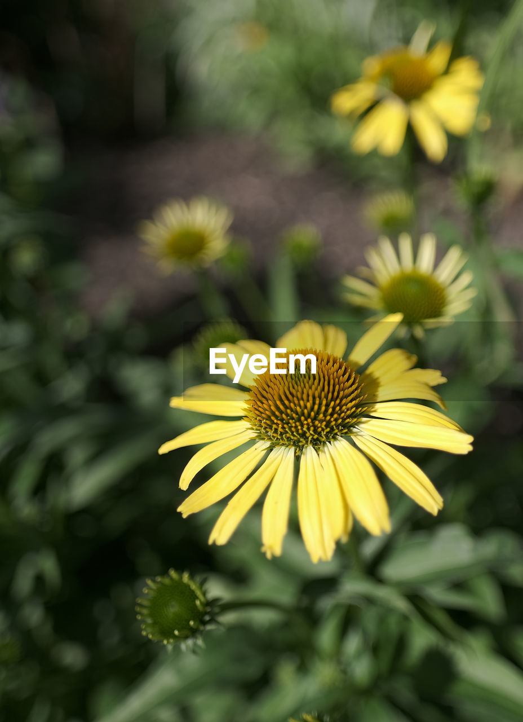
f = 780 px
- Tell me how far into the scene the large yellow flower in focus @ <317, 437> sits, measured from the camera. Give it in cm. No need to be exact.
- 24 centimeters
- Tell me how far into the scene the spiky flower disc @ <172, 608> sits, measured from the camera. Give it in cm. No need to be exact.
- 24 centimeters
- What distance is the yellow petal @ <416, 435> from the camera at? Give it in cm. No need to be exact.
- 23 centimeters
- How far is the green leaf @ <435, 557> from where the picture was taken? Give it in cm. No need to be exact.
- 28 centimeters
